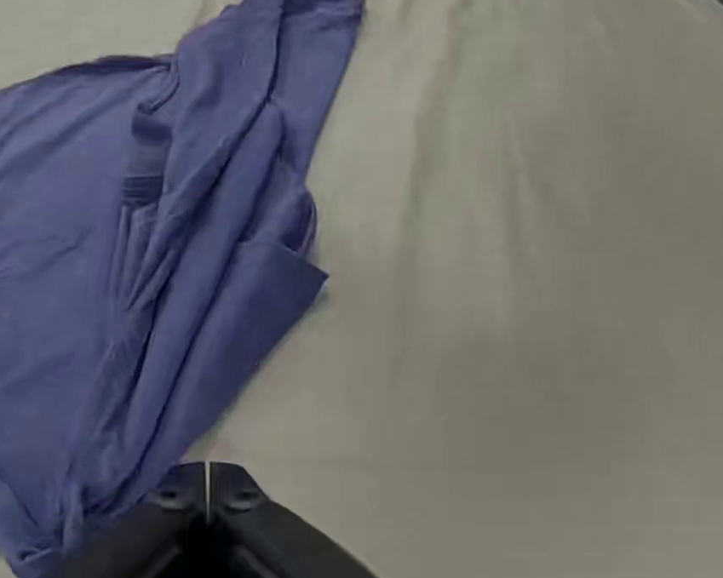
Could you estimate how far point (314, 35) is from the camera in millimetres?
386

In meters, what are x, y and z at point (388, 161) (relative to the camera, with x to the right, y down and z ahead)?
(0.020, -0.081, 0.307)

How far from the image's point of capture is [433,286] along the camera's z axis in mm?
258

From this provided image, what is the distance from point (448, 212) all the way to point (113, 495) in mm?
234

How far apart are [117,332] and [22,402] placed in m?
0.07

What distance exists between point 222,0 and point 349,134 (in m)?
0.27

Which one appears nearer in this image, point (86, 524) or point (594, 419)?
point (86, 524)

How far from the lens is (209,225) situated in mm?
256

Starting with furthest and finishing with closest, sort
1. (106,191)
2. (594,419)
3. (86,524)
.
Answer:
(106,191), (594,419), (86,524)

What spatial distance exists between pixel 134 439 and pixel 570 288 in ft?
0.78

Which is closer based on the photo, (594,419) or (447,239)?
(594,419)

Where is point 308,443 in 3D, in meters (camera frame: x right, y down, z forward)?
(-0.021, 0.069, 0.210)

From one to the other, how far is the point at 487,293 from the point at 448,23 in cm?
29.4

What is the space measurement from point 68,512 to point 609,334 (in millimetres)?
283

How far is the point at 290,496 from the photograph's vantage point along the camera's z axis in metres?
0.20

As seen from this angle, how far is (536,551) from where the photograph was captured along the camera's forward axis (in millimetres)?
192

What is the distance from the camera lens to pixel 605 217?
11.51 inches

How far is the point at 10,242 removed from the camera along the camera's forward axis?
25.0 centimetres

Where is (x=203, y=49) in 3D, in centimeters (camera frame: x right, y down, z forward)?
(-11.7, -19.4, 34.3)

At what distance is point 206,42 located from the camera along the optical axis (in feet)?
1.14

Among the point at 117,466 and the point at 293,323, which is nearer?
the point at 117,466

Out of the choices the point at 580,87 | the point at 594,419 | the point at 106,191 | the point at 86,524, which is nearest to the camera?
the point at 86,524

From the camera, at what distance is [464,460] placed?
8.35 inches
